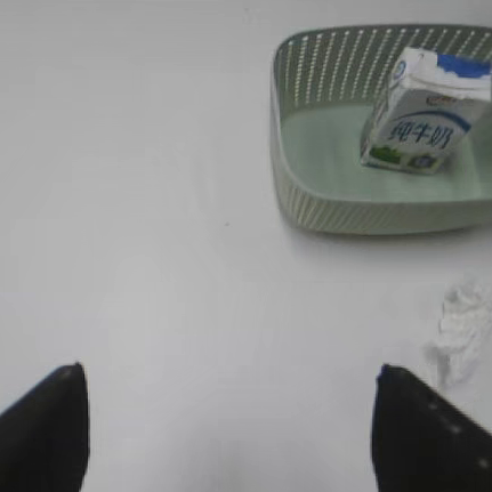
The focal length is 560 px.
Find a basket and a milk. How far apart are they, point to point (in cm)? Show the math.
Basket: pixel (400, 211), depth: about 40.4 cm
Milk: pixel (421, 112), depth: about 41.8 cm
Offset in the image plane: about 7.7 cm
Depth offset = 41.8 - 40.4 = 1.4 cm
Straight-line distance = sqrt(offset in the image plane^2 + depth offset^2) = sqrt(7.7^2 + 1.4^2) = 7.8 cm
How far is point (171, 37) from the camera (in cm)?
54.5
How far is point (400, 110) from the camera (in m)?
0.419
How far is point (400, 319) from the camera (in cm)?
45.3
